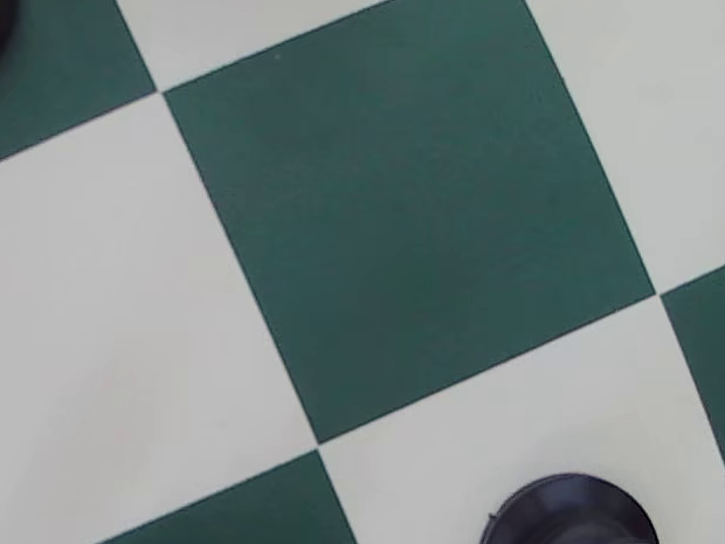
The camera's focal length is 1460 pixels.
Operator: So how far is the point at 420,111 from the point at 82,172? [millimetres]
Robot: 33 mm
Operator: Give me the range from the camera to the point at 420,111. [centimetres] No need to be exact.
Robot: 14 cm
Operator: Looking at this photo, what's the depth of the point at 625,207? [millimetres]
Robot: 139 mm
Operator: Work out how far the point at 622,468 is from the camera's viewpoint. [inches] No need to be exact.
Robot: 5 in
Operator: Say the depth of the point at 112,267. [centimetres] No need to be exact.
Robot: 13 cm
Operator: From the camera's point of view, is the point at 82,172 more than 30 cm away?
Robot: no
